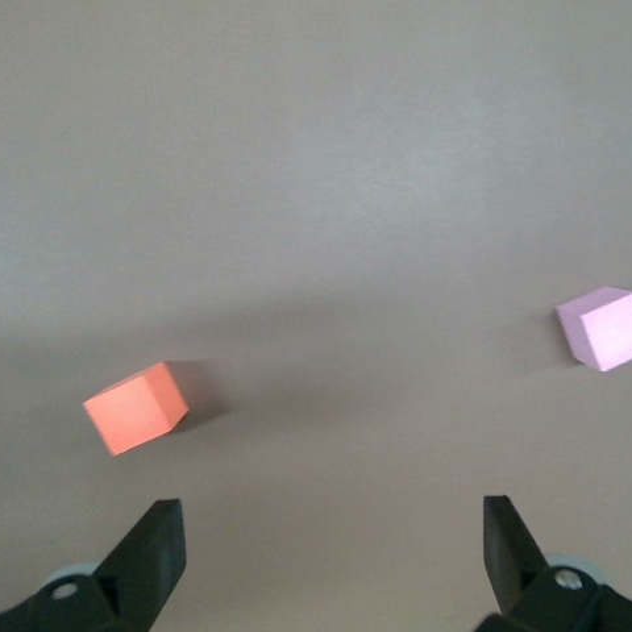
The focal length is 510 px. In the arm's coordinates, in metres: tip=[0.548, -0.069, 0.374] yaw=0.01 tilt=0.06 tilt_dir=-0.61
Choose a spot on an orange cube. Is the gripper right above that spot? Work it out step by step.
Orange cube: pixel (138, 408)
Going straight down, the gripper lands at: (338, 322)
Gap right in the picture ≈ -0.188 m
Gap up in the picture ≈ -0.070 m
Picture right, in the arm's axes = (cos(yaw), sin(yaw)) = (cos(0.01), sin(0.01)) = (1.000, 0.010)
Picture up, in the arm's axes = (-sin(yaw), cos(yaw)) = (-0.010, 1.000)
Move = gap right × picture right + gap up × picture up = -0.188 × (1.000, 0.010) + (-0.070) × (-0.010, 1.000) = (-0.187, -0.072) m
Target = tip + move = (0.548, -0.069) + (-0.187, -0.072) = (0.361, -0.141) m
Length of the move = √((-0.187)² + (-0.072)²) = 0.200 m
Lined up (within 0.02 m)? 0.200 ≥ 0.02, so no
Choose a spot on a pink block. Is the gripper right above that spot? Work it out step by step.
Pink block: pixel (605, 323)
Going straight down, the gripper lands at: (338, 322)
Gap right in the picture ≈ 0.257 m
Gap up in the picture ≈ 0.002 m
Picture right, in the arm's axes = (cos(yaw), sin(yaw)) = (cos(0.01), sin(0.01)) = (1.000, 0.010)
Picture up, in the arm's axes = (-sin(yaw), cos(yaw)) = (-0.010, 1.000)
Move = gap right × picture right + gap up × picture up = 0.257 × (1.000, 0.010) + 0.002 × (-0.010, 1.000) = (0.257, 0.005) m
Target = tip + move = (0.548, -0.069) + (0.257, 0.005) = (0.805, -0.064) m
Length of the move = √(0.257² + 0.005²) = 0.257 m
Lined up (within 0.02 m)? 0.257 ≥ 0.02, so no
